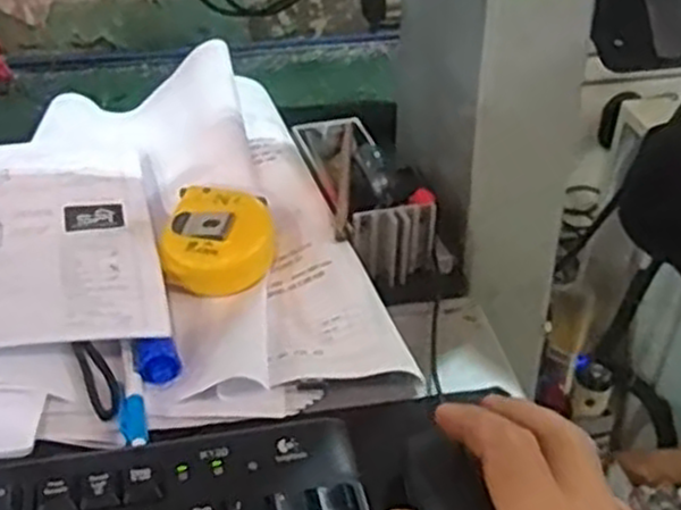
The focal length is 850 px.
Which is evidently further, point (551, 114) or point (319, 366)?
point (551, 114)

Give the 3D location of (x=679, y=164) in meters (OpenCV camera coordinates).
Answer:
(0.545, -0.145, 1.453)

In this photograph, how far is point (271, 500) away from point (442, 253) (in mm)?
226

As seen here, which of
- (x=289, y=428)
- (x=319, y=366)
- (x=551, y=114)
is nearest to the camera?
(x=289, y=428)

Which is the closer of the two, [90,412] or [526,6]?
[90,412]

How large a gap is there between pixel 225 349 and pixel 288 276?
0.244 ft

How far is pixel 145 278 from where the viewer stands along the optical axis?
18.87 inches

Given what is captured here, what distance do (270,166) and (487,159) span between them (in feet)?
0.47

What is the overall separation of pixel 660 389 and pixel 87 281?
4.555 feet

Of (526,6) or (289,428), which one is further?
(526,6)

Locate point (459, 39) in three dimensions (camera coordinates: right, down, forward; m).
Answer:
(0.079, -0.146, 0.600)

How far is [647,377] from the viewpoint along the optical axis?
164.2 cm

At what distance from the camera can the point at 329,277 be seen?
49.8 cm

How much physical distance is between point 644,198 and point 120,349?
119.4cm

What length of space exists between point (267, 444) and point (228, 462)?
0.02m

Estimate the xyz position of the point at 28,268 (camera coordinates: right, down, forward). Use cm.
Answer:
(-17.9, 0.8, 47.7)

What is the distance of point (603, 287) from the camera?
5.696 feet

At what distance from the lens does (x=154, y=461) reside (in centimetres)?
38.3

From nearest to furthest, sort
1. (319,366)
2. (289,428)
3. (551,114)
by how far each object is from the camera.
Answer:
(289,428) < (319,366) < (551,114)

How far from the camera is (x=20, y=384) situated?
0.41m

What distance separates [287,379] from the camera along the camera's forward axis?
0.44 m

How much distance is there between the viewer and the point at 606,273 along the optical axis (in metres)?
1.74

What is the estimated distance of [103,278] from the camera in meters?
0.47
